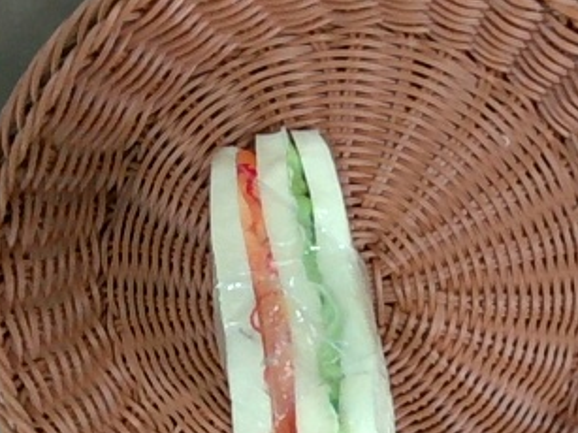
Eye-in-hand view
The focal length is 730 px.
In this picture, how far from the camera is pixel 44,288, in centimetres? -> Its depth is about 30.8 centimetres.
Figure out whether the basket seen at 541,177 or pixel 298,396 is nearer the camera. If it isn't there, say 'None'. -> The nearer one is pixel 298,396.
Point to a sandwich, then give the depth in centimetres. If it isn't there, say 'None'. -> 294,347, 23.3 centimetres
